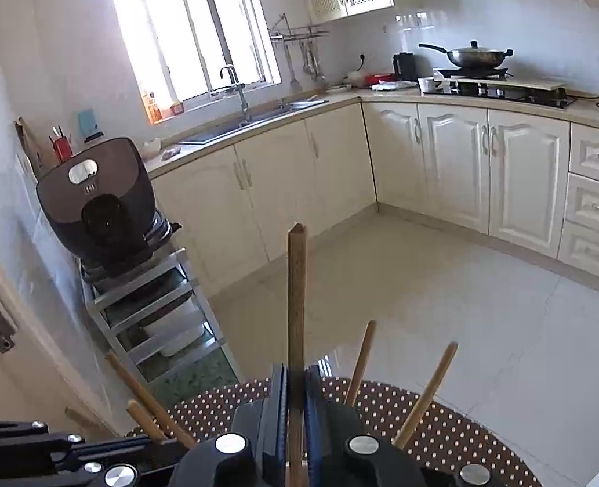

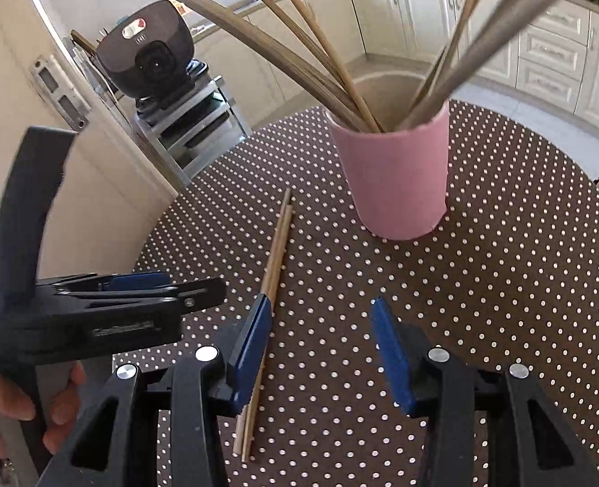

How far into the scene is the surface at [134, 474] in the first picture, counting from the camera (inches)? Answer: 2.3
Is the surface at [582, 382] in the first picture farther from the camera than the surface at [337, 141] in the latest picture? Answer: yes
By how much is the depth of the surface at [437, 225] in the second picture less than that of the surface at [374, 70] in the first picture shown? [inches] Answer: 85.2
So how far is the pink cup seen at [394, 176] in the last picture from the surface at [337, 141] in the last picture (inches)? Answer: 1.6
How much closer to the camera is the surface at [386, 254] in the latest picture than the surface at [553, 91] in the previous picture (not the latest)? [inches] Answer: 38.7
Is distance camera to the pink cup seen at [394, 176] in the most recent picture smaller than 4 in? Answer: no
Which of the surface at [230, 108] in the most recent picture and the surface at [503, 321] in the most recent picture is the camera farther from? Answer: surface at [230, 108] in the most recent picture
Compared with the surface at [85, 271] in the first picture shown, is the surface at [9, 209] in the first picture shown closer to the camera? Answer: yes
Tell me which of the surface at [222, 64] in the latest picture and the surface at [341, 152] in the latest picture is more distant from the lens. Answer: surface at [222, 64] in the latest picture
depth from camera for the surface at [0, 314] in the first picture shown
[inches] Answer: 12.2
